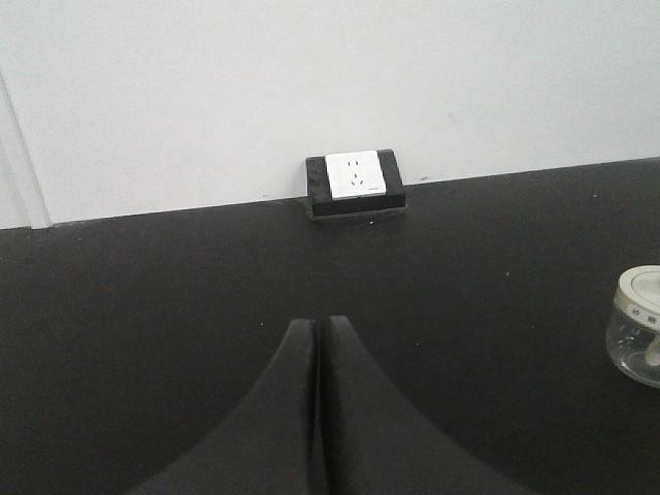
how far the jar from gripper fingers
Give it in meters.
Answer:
0.393 meters
